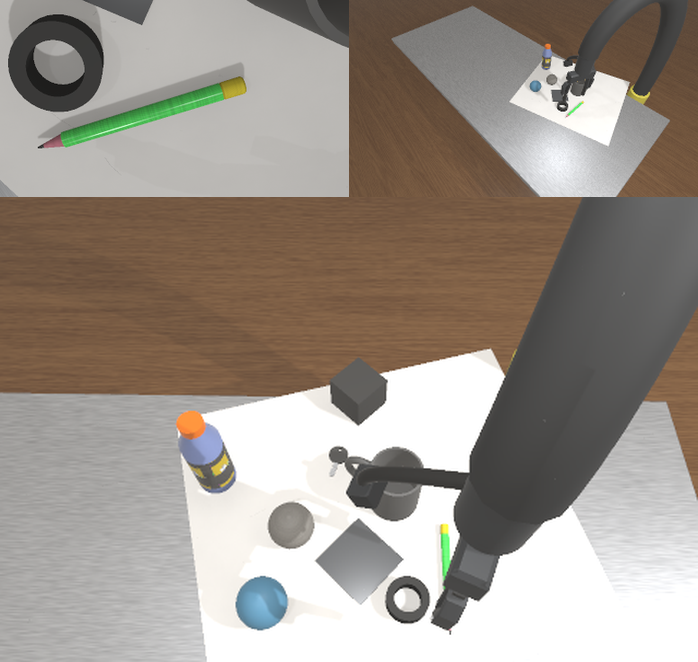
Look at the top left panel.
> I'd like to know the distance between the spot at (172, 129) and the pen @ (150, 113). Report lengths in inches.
Around 1.0in.
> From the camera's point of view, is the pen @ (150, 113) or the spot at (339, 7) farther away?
The pen @ (150, 113).
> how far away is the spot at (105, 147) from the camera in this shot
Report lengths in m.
Around 0.221m.
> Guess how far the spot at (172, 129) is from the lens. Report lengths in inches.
Around 8.8in.
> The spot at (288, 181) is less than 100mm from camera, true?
No.
